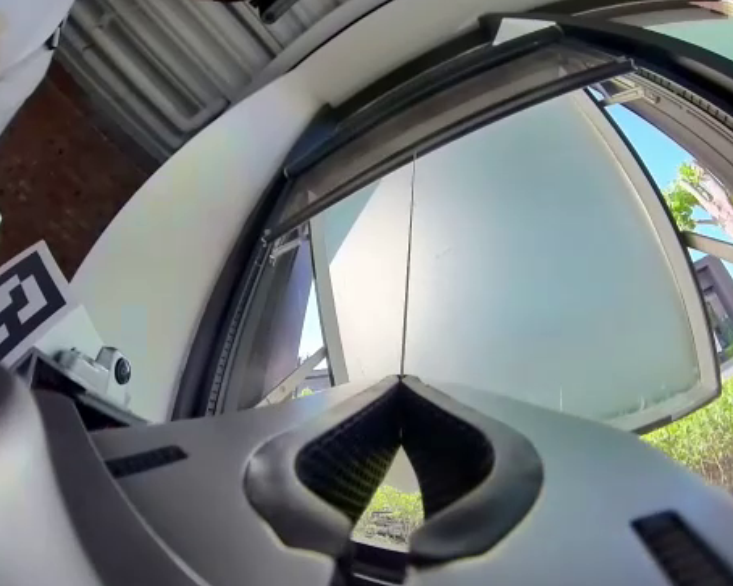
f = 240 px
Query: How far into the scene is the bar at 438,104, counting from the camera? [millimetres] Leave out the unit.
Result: 444
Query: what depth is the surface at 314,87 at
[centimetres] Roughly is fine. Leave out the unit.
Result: 99
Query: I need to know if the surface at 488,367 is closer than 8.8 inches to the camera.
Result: No
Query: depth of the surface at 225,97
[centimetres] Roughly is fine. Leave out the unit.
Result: 125
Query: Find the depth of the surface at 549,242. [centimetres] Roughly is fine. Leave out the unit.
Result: 37
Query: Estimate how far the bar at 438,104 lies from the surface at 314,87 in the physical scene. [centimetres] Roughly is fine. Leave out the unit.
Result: 93
